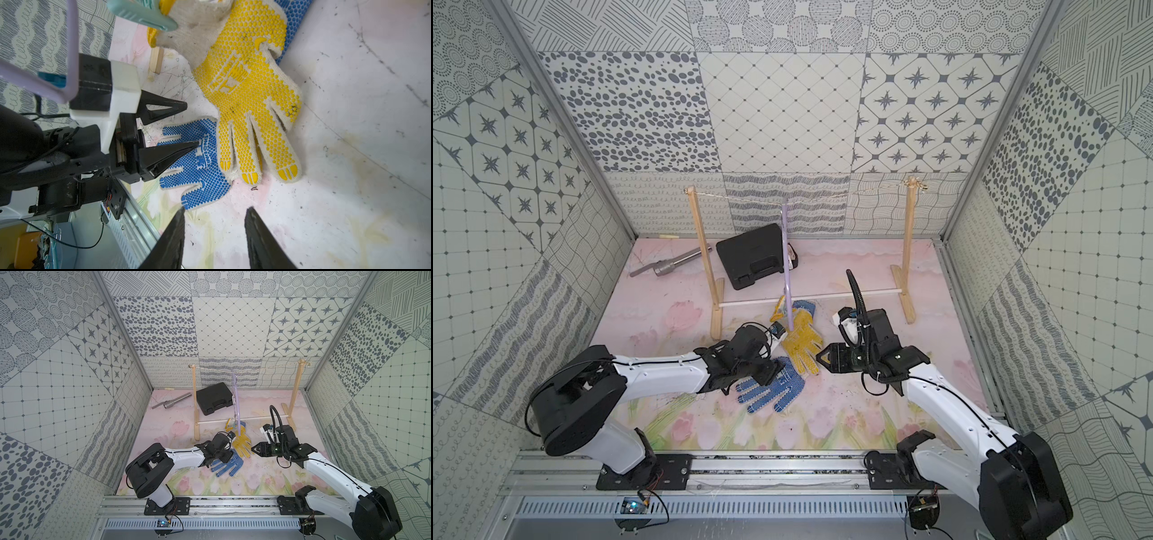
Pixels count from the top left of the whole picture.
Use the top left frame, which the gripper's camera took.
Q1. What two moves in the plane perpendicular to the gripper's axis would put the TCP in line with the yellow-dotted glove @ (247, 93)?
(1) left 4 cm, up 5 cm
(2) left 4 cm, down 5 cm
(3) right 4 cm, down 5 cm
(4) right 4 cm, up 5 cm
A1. (4) right 4 cm, up 5 cm

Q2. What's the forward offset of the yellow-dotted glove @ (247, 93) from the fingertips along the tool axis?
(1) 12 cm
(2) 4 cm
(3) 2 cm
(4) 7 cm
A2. (1) 12 cm

